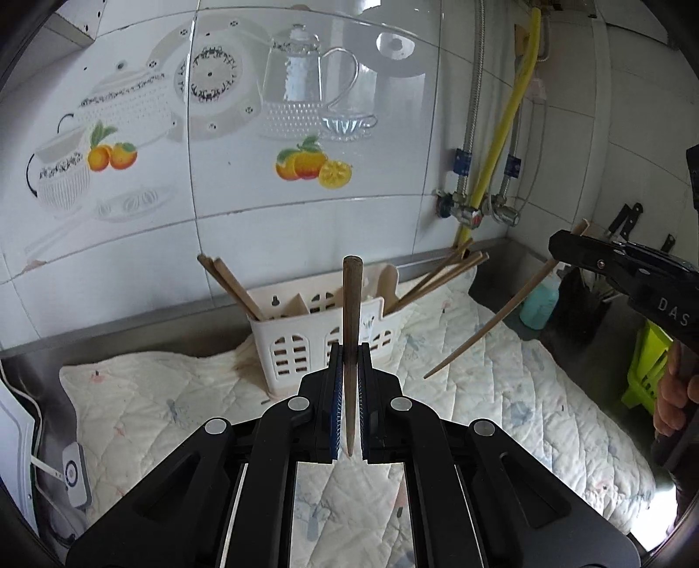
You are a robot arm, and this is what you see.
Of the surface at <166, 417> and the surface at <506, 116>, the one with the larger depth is the surface at <506, 116>.
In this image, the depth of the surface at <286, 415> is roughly 74 mm.
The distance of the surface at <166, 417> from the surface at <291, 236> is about 306 mm.
